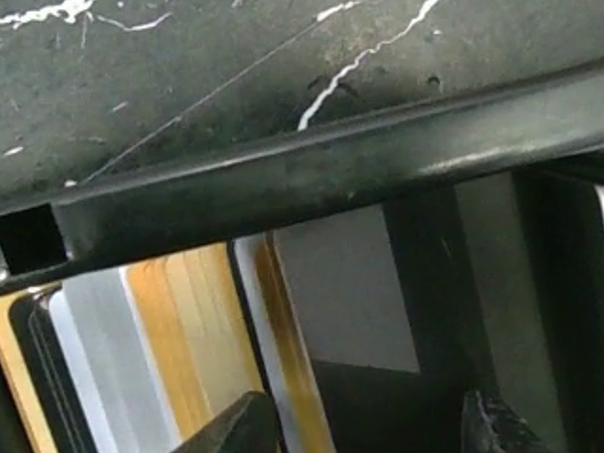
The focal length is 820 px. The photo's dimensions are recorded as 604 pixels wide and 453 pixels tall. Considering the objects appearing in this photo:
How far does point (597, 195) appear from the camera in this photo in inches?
4.41

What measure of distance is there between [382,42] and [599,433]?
87mm

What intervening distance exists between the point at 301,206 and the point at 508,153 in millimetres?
24

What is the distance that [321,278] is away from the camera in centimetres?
13.7

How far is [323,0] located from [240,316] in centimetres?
6.6

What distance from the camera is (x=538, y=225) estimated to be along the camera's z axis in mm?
133

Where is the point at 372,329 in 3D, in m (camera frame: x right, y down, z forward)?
(0.012, 0.017, 0.137)

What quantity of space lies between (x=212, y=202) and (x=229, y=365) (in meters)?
0.056

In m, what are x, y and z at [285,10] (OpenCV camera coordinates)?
(-0.003, -0.042, 0.169)

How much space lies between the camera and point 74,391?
14.4cm

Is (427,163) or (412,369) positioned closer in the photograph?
(427,163)

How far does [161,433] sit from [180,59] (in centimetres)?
7.3

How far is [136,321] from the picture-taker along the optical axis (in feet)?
0.469

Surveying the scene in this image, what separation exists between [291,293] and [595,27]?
0.086 metres

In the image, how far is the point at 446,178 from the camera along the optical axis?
0.092 metres

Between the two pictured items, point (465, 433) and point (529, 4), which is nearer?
point (465, 433)

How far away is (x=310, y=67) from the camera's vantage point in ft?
0.557

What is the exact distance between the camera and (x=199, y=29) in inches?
6.67

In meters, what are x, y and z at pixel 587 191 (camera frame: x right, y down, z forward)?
(0.041, -0.005, 0.115)

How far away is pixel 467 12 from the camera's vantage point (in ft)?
0.549

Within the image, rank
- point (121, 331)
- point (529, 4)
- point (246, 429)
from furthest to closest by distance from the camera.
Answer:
point (529, 4)
point (121, 331)
point (246, 429)

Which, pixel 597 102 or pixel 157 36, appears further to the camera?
pixel 157 36

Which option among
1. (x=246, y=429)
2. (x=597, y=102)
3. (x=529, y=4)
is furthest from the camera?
(x=529, y=4)
